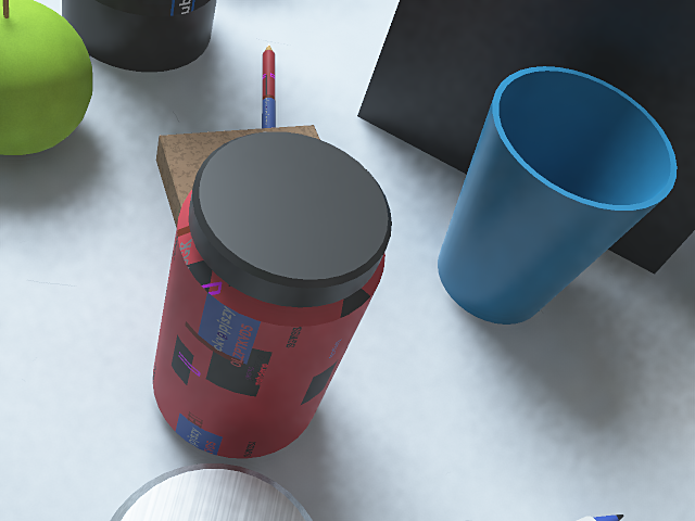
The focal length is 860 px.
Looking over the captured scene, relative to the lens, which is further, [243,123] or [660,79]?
[243,123]

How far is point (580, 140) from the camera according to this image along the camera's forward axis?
435 mm

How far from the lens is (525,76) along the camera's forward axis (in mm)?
404

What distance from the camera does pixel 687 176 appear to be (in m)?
0.453

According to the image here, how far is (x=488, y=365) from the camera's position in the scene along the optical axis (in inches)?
17.10

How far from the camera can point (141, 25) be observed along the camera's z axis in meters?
0.471

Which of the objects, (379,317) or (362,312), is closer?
(362,312)

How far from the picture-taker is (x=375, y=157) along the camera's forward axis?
1.653 feet

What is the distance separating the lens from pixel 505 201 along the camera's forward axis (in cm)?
38.2

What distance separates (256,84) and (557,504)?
29.1 centimetres

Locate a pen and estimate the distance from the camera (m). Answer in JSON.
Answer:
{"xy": [268, 89], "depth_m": 0.504}

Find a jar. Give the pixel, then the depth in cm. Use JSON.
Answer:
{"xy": [266, 290], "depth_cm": 27.3}

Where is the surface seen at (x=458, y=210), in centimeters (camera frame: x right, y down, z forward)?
(5.5, -2.5, 42.7)

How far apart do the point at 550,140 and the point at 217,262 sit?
0.749 ft

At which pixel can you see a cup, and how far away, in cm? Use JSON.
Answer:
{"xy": [531, 218], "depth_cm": 37.8}

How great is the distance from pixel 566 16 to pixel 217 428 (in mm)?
258

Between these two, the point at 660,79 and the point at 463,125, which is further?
the point at 463,125

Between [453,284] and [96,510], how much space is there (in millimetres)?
207

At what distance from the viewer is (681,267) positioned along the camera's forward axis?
1.690ft

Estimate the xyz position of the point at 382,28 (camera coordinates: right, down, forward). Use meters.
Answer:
(0.024, -0.157, 0.582)
